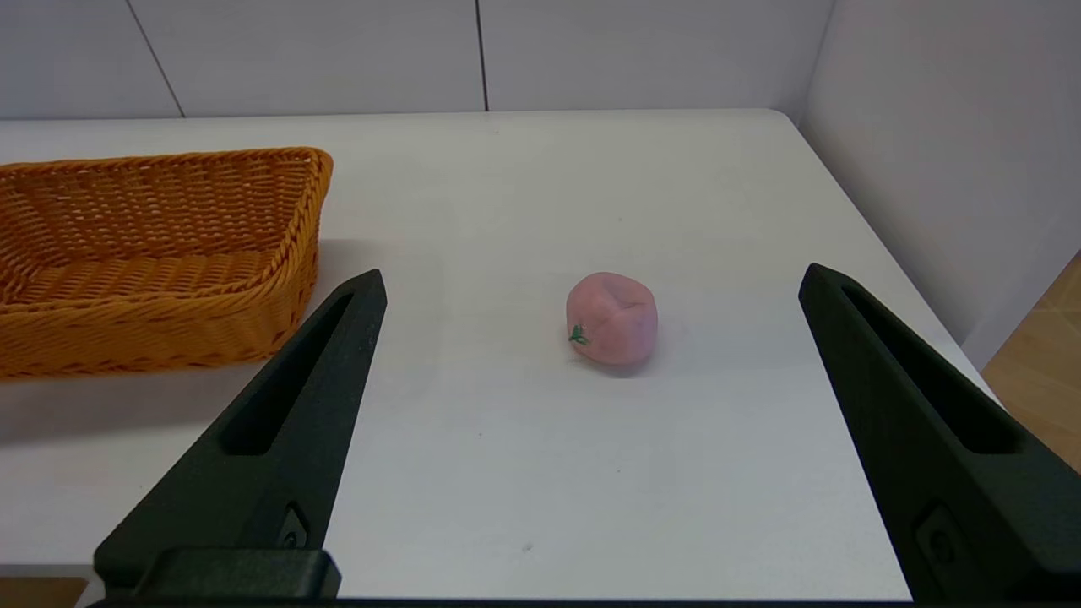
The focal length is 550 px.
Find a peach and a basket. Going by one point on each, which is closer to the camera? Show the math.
Peach: at (611, 319), depth ≈ 35.3 cm
Basket: at (152, 253), depth ≈ 47.5 cm
Compare the depths: 35.3 < 47.5
Answer: peach
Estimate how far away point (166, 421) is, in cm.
35.5
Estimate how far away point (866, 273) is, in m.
0.440
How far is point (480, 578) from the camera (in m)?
0.279
